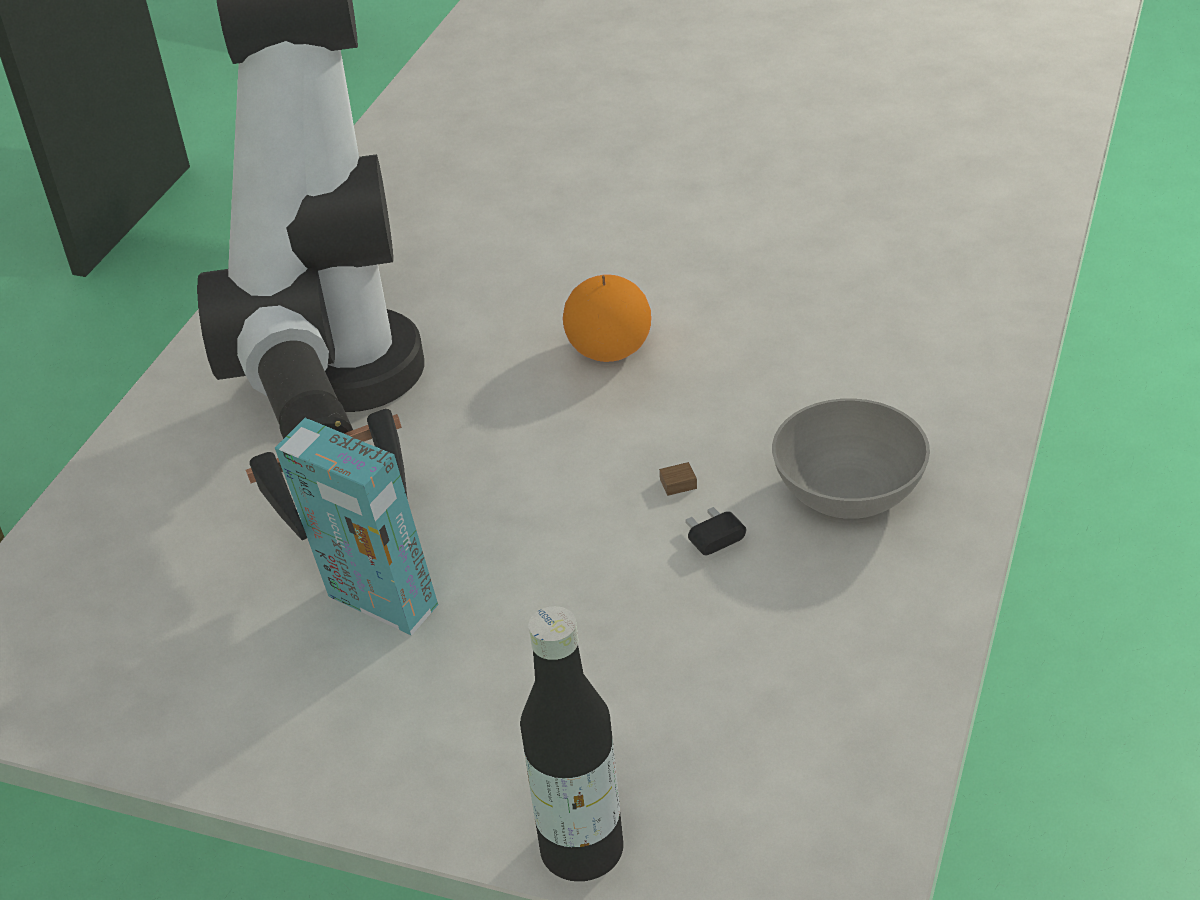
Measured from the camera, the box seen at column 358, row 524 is 132 cm away.
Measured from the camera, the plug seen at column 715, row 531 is 144 cm away.
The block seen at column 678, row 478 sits 150 cm from the camera.
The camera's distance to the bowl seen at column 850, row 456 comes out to 151 cm.
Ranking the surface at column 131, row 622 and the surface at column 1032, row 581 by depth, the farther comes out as the surface at column 1032, row 581.
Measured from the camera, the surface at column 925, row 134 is 192 cm away.
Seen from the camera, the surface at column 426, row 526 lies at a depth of 150 cm.
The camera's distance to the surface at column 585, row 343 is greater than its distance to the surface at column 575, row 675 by 52 cm.
